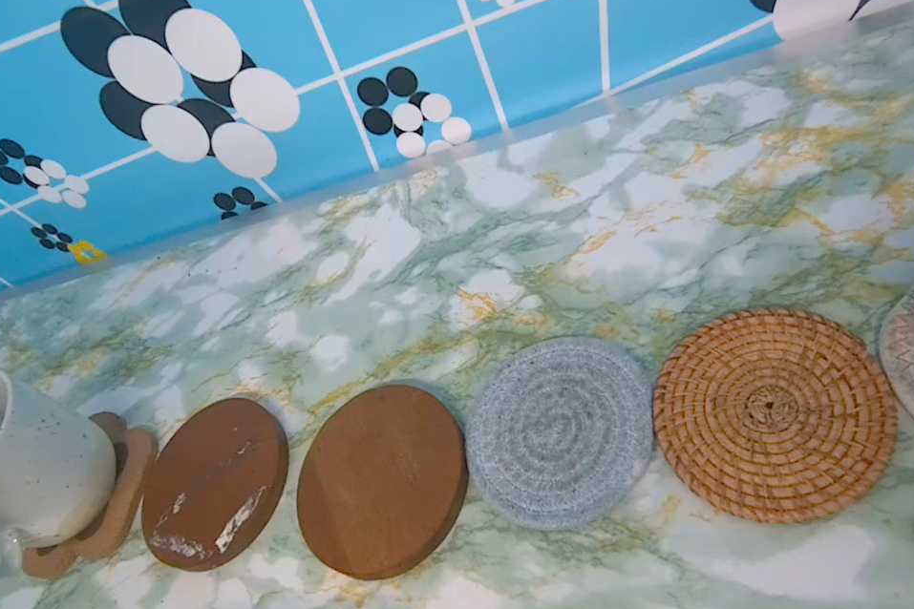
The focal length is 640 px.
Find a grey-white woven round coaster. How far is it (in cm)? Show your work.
Pixel: (561, 422)
Endpoints: (497, 508), (628, 354)
Apparent span = sqrt((628 - 497)**2 + (508 - 354)**2) = 202 px
Actual span ~ 10.7 cm
Depth = focal length * actual span / apparent span = 640 * 10.7 / 202 = 33.9 cm
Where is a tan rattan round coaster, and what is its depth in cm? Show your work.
Pixel: (771, 394)
Endpoints: (775, 309), (775, 522)
Apparent span = 522 - 309 = 213 px
Actual span ~ 10.3 cm
Depth = focal length * actual span / apparent span = 640 * 10.3 / 213 = 30.9 cm
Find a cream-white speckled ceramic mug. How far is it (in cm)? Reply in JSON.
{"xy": [7, 458], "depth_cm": 38.4}
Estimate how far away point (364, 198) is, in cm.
52.4
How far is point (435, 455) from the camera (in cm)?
36.5
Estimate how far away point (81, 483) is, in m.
0.43
